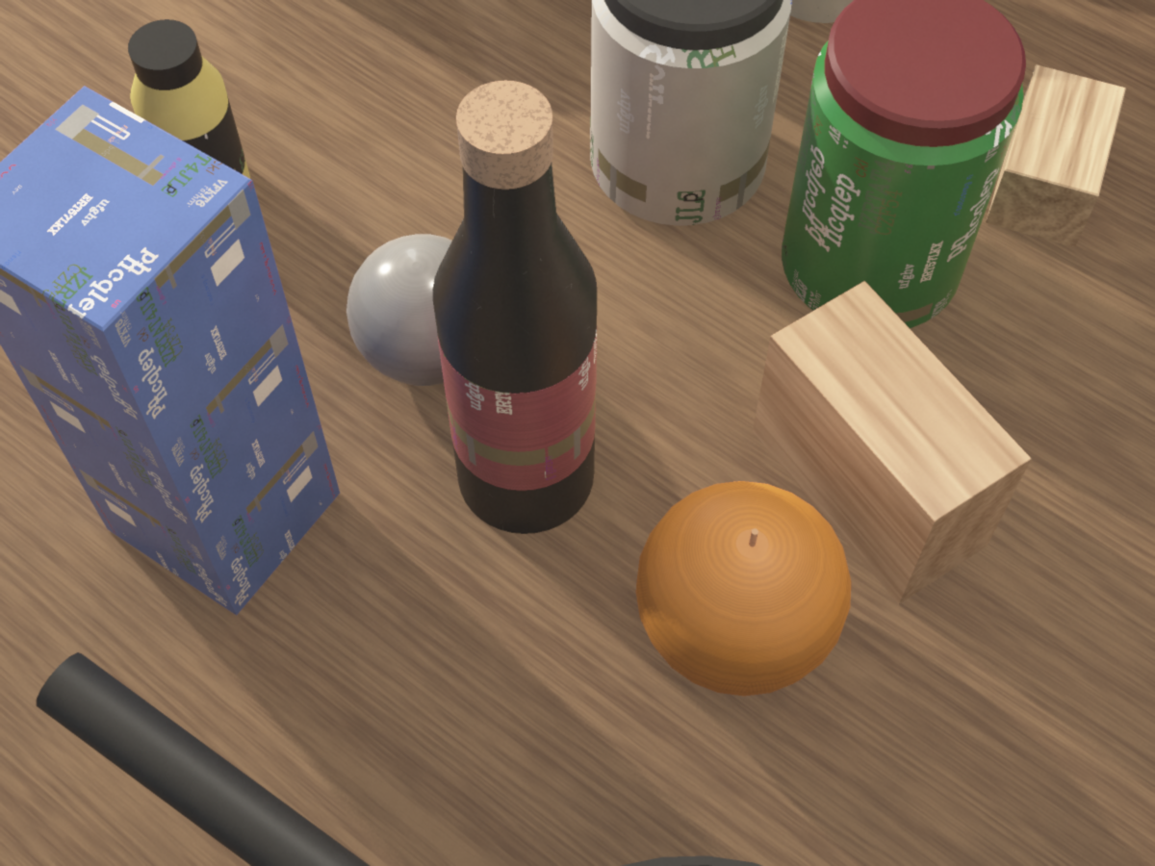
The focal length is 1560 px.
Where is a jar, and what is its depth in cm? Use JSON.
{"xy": [901, 151], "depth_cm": 61.5}
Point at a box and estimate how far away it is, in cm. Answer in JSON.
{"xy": [161, 344], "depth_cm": 50.0}
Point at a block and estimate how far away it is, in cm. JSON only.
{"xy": [885, 441], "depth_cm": 60.6}
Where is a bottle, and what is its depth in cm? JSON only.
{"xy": [516, 322], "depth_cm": 54.2}
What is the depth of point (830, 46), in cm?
62.2
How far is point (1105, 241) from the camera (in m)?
0.751
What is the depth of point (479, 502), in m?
0.661
